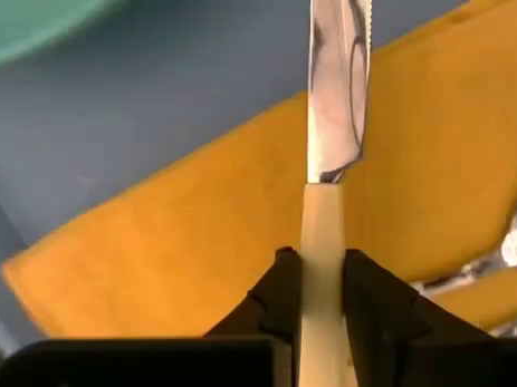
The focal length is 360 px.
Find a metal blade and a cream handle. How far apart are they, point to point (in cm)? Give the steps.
Metal blade: at (341, 17), depth ≈ 9.0 cm
Cream handle: at (323, 357), depth ≈ 10.0 cm
Offset in the image plane ≈ 9.0 cm
Depth offset = 10.0 − 9.0 = 1.0 cm
Straight-line distance = √(offset in the image plane² + depth offset²) = √(9.0² + 1.0²) = 9.1 cm
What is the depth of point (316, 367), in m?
0.101
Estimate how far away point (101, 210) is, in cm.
12.4
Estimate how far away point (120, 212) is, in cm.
12.3
